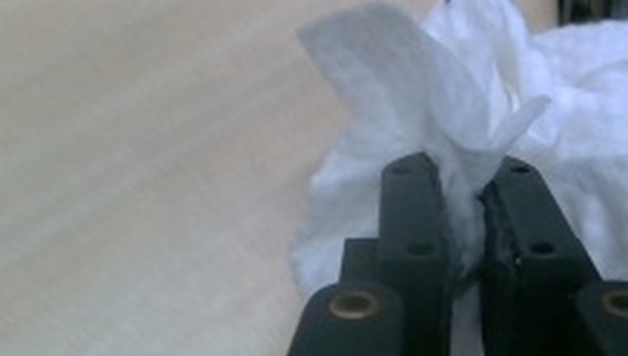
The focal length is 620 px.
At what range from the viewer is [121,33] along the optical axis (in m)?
0.158

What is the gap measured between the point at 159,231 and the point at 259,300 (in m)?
0.027

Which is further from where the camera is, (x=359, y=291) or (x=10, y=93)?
(x=10, y=93)

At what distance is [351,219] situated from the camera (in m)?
0.107

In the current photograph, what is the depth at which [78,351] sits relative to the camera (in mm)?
132

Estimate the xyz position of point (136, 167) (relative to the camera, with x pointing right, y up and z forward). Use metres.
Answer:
(-0.039, 0.002, 0.145)

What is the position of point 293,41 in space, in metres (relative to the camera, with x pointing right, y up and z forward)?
(-0.004, 0.034, 0.156)

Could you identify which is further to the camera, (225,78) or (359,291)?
(225,78)

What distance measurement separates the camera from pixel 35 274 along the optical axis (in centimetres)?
13.8

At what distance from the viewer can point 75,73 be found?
0.155 meters

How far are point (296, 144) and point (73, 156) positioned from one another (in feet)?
0.163

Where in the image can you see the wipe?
[534, 130]

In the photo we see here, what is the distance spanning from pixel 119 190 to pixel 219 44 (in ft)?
0.140

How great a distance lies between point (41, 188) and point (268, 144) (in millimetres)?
50

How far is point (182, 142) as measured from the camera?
5.80 inches

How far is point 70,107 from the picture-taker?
0.151 meters

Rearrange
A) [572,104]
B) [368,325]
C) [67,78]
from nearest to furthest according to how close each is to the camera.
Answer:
[368,325] → [572,104] → [67,78]

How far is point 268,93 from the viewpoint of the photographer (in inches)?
5.96
